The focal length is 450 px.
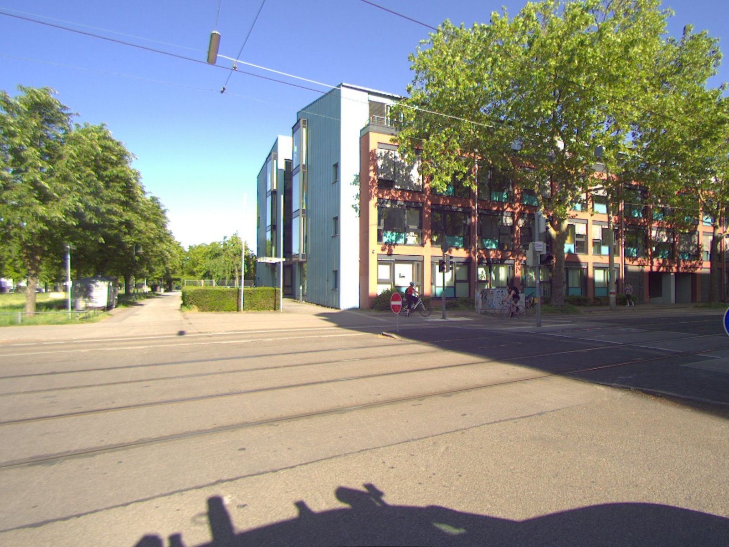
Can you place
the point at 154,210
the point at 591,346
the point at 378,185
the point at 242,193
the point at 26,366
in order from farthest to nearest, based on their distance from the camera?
1. the point at 154,210
2. the point at 378,185
3. the point at 242,193
4. the point at 591,346
5. the point at 26,366

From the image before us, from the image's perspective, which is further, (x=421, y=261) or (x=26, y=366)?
(x=421, y=261)

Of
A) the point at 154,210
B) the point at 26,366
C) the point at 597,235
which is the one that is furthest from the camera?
the point at 154,210

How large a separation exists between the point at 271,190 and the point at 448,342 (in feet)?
112

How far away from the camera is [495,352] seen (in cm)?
901

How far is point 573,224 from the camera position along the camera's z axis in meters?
34.0

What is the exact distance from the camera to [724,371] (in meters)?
6.99

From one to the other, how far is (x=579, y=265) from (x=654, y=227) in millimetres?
9925

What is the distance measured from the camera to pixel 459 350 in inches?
370

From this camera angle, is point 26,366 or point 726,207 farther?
point 726,207

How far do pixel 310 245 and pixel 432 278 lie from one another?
30.6 ft

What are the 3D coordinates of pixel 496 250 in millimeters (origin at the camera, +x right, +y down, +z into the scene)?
(9102, -1486, 30486)

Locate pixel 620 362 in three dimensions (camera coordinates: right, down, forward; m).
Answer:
(4.54, 1.52, 7.73)

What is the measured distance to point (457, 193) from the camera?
96.7 ft

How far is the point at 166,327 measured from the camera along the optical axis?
16317mm

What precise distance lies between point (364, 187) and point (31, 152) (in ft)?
51.2

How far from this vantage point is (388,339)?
38.0 ft

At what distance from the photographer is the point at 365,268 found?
1048 inches

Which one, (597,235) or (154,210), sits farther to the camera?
(154,210)

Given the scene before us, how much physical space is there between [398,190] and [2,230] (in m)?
19.0

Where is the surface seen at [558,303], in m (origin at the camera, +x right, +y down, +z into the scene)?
(11.48, 1.72, 25.92)

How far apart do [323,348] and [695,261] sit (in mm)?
44366

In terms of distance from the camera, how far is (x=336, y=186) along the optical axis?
27663 millimetres
